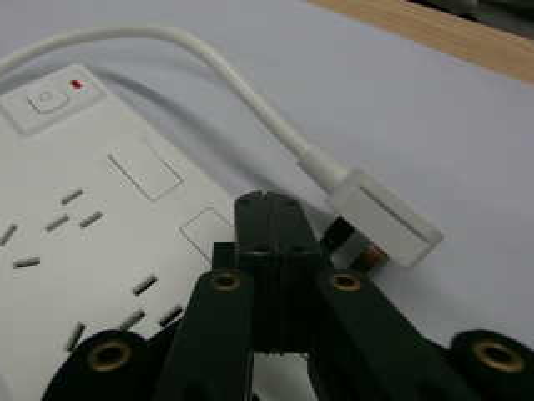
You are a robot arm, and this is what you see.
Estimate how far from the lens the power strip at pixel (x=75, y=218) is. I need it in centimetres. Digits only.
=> 12.1
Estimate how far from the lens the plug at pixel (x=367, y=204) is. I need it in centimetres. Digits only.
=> 11.6
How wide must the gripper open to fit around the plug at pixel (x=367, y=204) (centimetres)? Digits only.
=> 1.5
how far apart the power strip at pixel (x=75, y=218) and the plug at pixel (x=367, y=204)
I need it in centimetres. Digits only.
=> 9.6
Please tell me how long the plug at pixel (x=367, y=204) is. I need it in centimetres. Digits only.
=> 5.2
